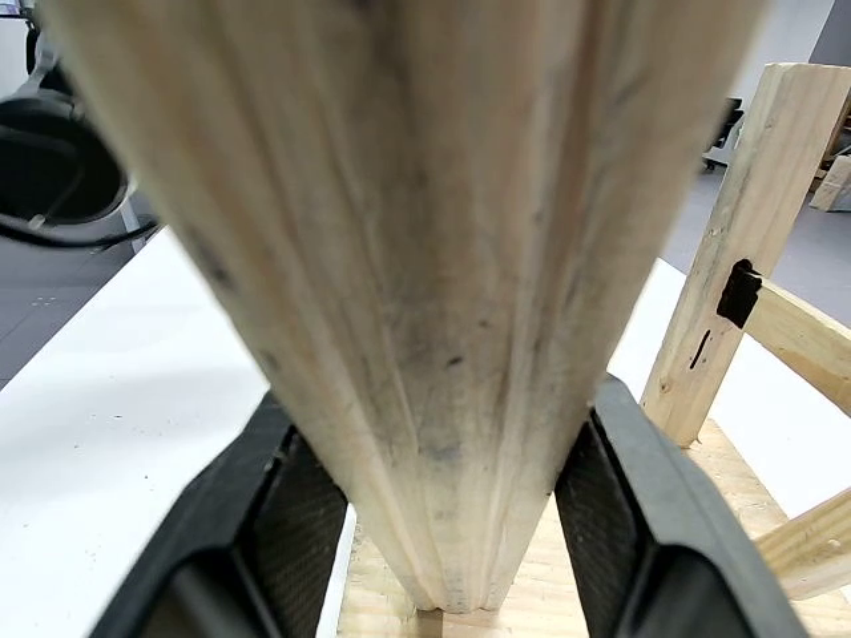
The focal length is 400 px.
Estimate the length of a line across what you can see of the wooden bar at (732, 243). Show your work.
Actual size: about 3.6 cm
Edges: (705, 232), (776, 261)
Size in pixels = sqrt((776 - 705)^2 + (261 - 232)^2) = 77 px
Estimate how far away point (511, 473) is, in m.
0.068
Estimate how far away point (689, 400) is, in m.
0.243
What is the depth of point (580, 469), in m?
0.067
